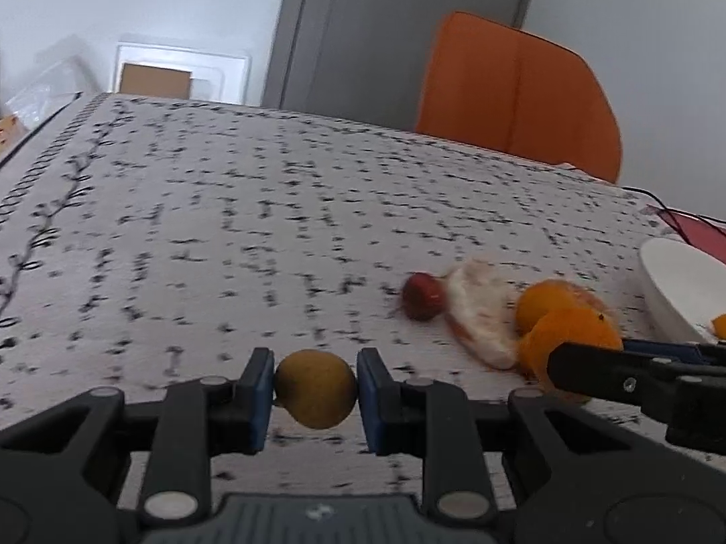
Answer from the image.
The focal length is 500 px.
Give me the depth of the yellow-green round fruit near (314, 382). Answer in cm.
About 12.9 cm from the camera.
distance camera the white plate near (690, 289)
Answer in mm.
Roughly 355 mm.
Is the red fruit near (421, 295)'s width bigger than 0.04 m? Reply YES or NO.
NO
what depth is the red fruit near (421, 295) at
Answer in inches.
Looks like 10.2 in.
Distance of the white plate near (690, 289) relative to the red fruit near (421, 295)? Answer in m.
~0.295 m
